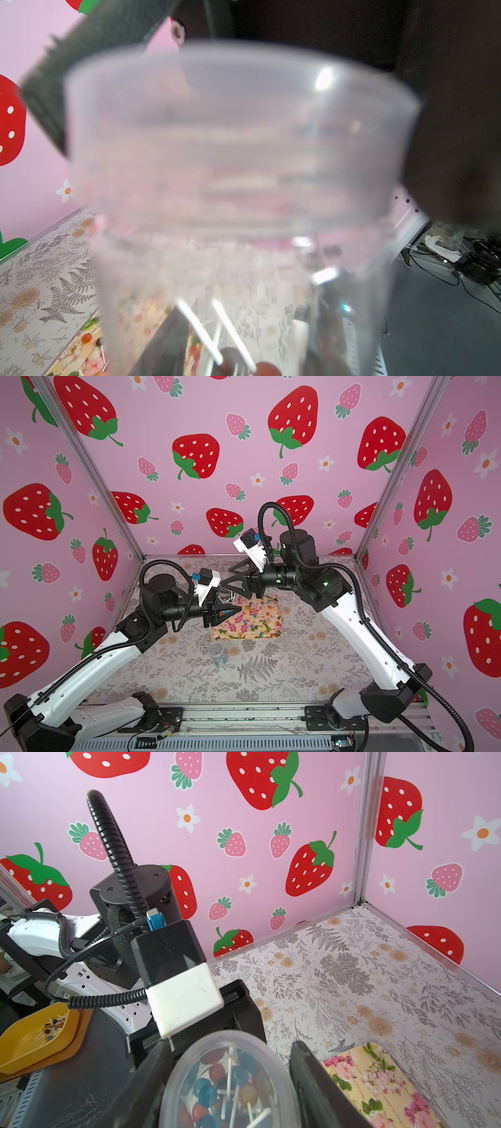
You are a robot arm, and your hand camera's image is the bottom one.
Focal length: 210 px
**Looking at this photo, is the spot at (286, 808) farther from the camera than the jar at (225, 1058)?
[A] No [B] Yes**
[B] Yes

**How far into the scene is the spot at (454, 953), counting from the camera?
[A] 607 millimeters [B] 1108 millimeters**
[A] 607 millimeters

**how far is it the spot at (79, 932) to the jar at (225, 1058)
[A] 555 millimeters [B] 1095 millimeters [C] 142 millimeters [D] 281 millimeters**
[D] 281 millimeters

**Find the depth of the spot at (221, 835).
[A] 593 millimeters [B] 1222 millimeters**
[A] 593 millimeters

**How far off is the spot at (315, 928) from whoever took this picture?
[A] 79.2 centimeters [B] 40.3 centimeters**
[A] 79.2 centimeters

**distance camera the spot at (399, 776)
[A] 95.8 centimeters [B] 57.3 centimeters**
[B] 57.3 centimeters

